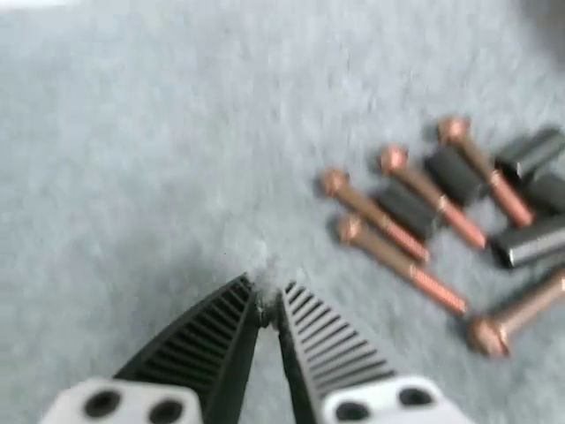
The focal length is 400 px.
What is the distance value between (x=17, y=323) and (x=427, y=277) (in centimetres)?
24.1

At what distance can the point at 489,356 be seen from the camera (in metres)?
0.176

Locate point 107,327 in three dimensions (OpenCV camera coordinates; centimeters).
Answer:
(-9.9, 6.5, 22.7)

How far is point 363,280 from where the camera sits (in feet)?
0.666

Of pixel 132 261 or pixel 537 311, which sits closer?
pixel 537 311

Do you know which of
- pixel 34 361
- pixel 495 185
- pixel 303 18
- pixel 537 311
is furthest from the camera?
pixel 303 18

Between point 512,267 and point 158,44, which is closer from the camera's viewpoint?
point 512,267

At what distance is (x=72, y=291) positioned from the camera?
244mm

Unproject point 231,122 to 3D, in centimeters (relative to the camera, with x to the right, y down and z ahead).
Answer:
(-3.4, -6.2, 27.3)

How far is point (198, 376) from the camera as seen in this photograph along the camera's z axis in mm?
86

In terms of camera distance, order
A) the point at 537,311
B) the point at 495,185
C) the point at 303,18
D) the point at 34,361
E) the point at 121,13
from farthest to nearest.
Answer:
the point at 121,13 → the point at 303,18 → the point at 34,361 → the point at 495,185 → the point at 537,311

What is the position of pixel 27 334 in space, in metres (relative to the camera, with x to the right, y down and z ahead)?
(-0.152, 0.073, 0.239)

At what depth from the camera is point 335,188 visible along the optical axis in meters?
0.227

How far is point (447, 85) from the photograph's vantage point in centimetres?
24.4

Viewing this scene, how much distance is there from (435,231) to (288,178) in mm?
89

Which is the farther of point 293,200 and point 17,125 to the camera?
point 17,125

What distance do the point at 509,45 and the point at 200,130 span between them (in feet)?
0.673

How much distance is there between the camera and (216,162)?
26.1 centimetres

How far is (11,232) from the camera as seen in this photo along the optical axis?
279 millimetres

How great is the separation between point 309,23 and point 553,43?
160 millimetres

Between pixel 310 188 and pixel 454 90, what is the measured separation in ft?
0.347

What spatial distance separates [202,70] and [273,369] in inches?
8.76

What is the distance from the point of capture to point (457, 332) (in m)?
0.183
